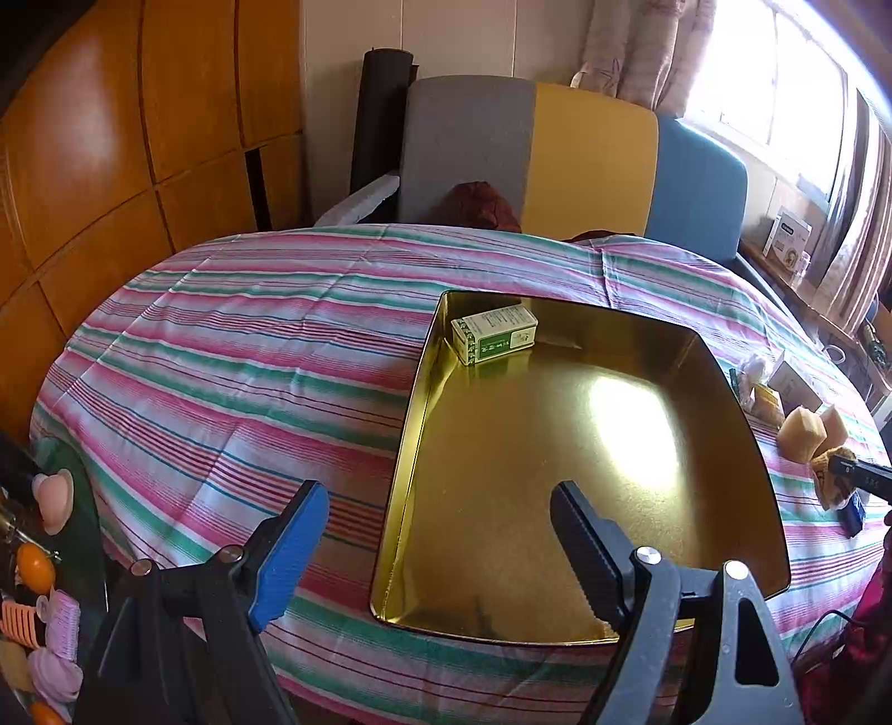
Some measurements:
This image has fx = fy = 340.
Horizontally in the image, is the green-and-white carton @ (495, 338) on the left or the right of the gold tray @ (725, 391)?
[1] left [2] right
1
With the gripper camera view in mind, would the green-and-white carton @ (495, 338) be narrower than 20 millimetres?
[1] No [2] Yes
1
